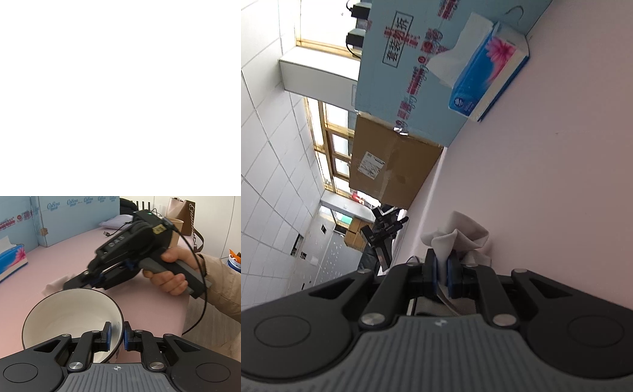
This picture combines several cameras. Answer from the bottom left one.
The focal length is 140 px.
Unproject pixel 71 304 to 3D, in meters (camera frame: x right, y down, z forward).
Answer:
(-0.062, 0.014, 0.166)

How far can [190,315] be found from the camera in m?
1.09

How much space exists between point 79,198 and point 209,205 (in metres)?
1.91

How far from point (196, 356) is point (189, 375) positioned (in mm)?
17

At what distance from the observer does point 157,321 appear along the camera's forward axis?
0.20m

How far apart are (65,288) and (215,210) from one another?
220.3 cm

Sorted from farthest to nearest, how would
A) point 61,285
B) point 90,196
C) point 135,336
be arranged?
point 90,196 → point 61,285 → point 135,336

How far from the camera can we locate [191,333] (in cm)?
96.4

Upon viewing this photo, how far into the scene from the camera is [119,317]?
0.14 metres

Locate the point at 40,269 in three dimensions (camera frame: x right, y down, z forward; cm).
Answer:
(-20.8, -6.3, 31.2)

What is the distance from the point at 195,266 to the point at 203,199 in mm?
2014

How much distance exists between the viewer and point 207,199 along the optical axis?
1.30 m

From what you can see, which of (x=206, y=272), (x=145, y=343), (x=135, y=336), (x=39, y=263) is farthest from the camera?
(x=39, y=263)

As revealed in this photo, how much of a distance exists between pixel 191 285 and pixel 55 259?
352mm

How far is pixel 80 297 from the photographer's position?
165mm

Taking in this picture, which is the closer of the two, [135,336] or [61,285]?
[135,336]

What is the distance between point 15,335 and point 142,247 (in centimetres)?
24.4

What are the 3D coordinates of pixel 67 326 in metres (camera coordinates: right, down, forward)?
(-0.068, 0.041, 0.165)

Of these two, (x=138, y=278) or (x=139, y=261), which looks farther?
(x=138, y=278)

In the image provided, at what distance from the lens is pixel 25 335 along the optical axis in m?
0.12

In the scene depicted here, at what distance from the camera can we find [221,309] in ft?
0.75

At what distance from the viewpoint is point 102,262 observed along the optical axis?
168 mm

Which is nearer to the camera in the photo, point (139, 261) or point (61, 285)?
point (61, 285)
